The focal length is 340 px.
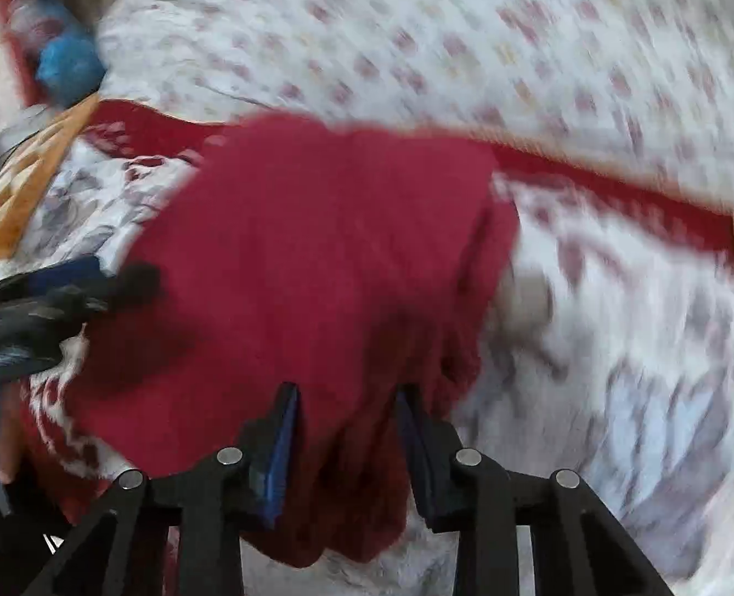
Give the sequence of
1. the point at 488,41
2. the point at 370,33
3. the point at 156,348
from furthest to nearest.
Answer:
the point at 370,33 > the point at 488,41 > the point at 156,348

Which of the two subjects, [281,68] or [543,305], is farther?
[281,68]

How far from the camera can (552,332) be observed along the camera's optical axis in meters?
0.16

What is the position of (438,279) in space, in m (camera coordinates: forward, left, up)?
(0.127, -0.028, 0.007)

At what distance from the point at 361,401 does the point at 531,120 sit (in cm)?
36.3

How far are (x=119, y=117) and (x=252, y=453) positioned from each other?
64.2cm

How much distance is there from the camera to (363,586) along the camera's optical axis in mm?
102

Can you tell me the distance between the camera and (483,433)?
136mm

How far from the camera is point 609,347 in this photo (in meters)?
0.15

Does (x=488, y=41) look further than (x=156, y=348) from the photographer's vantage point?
Yes

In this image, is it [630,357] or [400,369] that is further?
[630,357]

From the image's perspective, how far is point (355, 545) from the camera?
96mm

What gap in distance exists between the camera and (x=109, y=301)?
110 mm

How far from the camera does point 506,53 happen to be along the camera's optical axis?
0.28 metres

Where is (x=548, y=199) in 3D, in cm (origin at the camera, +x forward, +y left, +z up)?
(24.5, -15.3, 8.3)

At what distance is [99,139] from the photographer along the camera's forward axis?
1.267 ft

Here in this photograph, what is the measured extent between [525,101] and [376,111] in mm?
183

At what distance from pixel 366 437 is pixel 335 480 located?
0.74 inches

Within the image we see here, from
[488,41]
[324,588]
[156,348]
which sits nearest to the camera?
[324,588]

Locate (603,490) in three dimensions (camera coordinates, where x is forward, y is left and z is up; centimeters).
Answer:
(10.9, -11.3, -8.9)

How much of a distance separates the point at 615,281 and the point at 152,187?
0.46 meters

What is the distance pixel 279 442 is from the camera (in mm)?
80

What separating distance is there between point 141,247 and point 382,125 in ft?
1.07
